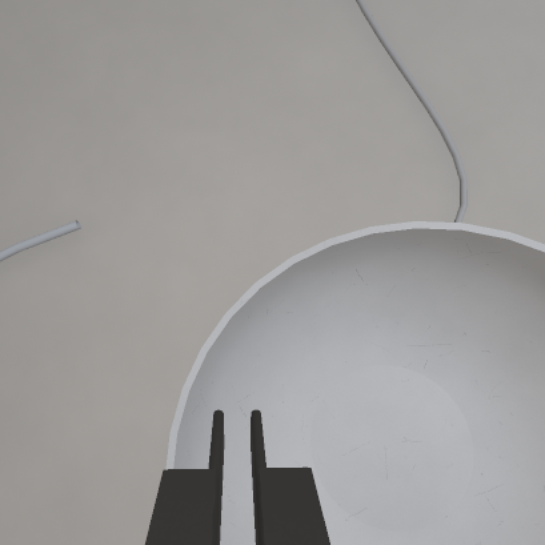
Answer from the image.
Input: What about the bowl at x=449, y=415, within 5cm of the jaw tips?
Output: no
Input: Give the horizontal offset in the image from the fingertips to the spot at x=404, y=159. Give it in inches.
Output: right by 4in
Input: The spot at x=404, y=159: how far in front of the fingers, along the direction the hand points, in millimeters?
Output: 121mm
